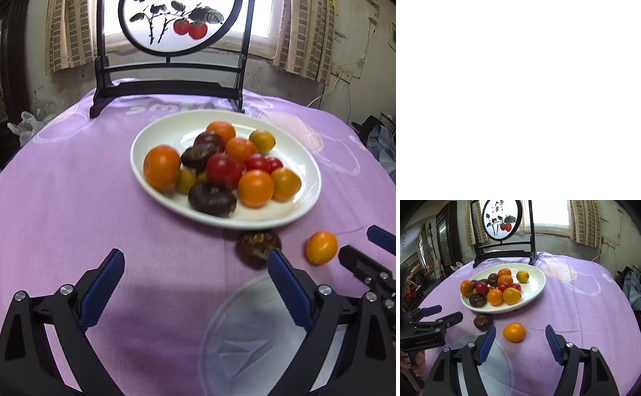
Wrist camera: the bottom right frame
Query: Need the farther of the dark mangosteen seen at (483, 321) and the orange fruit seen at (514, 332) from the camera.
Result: dark mangosteen
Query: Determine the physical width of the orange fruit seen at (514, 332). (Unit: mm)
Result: 39
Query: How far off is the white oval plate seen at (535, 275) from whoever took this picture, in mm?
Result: 287
